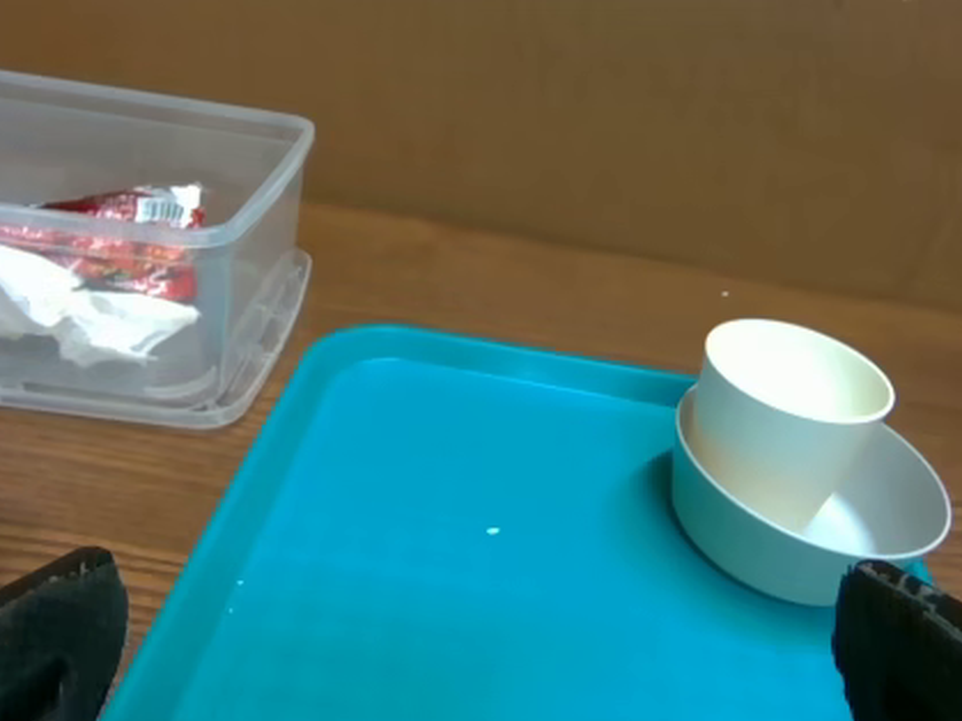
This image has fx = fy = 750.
Input: To measure how far the red snack wrapper at pixel (118, 265) is from the gripper, holding the tape's zero end at the red snack wrapper at pixel (118, 265), which way would the tape run as seen from the camera, right or left?
Output: right
Input: If a right-to-left scan line sweeps across the photo, does it pass the gripper after or before the red snack wrapper at pixel (118, 265)?
Output: before
